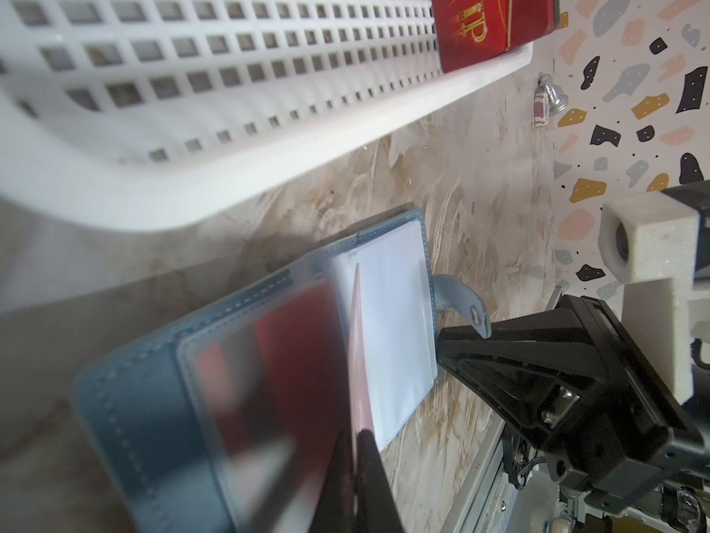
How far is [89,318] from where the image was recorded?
0.221 ft

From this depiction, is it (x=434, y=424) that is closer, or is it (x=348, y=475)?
(x=348, y=475)

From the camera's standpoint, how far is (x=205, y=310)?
73 millimetres

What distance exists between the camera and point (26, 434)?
6.0cm

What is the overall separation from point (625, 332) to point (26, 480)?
0.819 feet

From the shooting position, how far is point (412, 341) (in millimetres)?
162

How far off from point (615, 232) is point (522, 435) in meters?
0.118

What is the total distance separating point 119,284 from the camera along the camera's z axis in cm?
7.2

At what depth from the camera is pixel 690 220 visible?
0.371ft

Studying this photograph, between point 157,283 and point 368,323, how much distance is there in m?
0.082

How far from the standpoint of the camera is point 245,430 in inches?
3.14

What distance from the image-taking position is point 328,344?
10.8cm

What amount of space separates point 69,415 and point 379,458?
0.240 feet

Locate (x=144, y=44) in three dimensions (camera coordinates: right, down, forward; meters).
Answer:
(-0.050, -0.049, 0.074)

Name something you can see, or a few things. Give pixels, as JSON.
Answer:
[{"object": "clear sleeve", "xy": [255, 369]}]

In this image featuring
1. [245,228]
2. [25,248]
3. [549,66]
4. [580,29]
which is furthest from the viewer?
[580,29]

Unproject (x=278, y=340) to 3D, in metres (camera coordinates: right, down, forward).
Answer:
(-0.023, 0.021, 0.090)

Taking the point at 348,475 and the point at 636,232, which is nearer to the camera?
the point at 348,475
